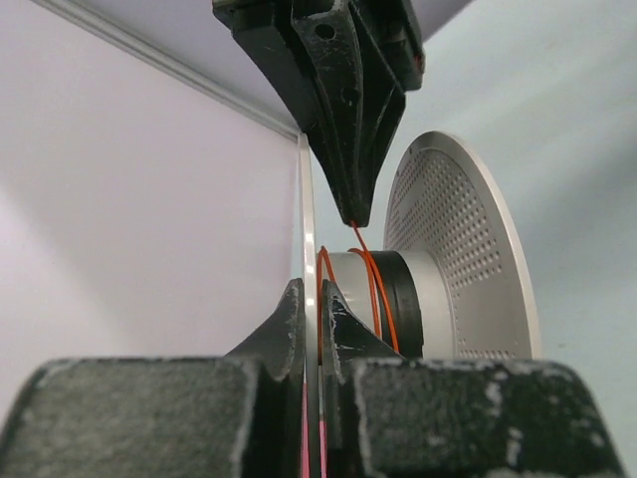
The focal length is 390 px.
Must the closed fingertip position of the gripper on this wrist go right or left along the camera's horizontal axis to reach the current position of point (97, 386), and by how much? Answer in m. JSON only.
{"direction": "left", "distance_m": 0.017}

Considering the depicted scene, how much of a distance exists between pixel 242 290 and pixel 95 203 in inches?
10.79

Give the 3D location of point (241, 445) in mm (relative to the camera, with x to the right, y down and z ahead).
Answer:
(-7, 18, 34)

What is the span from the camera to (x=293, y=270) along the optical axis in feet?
2.570

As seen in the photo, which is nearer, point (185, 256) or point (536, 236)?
point (536, 236)

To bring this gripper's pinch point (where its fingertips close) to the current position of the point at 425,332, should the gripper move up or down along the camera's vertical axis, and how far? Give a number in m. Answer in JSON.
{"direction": "down", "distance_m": 0.022}

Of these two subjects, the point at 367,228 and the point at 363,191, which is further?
the point at 367,228

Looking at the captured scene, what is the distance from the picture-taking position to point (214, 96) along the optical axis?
0.819m

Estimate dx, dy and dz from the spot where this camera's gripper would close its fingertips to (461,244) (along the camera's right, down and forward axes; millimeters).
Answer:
(59, -17, 10)

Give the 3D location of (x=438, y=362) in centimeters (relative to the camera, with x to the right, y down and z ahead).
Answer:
(1.0, 1.1, 3.5)

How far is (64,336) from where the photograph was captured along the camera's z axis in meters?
0.505

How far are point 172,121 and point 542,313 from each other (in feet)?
2.251

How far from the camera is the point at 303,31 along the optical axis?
153mm

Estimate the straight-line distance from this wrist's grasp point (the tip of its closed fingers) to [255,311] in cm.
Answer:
57.6

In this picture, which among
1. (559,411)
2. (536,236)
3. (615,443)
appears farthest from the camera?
(536,236)

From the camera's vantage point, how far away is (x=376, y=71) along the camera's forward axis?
191mm

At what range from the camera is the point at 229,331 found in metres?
0.657

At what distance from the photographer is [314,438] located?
105 mm

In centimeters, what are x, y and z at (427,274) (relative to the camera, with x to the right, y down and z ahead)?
(5.0, 1.5, 18.3)

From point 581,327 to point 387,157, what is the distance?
38.3 centimetres

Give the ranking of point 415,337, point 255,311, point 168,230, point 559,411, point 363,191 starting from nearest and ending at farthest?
1. point 559,411
2. point 415,337
3. point 363,191
4. point 168,230
5. point 255,311

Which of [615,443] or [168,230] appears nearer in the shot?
[615,443]

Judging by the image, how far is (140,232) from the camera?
62.2 cm

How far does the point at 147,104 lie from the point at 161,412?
0.800 metres

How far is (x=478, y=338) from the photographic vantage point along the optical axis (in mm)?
144

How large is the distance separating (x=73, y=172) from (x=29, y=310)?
0.708 feet

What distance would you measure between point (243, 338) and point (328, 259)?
1.721 feet
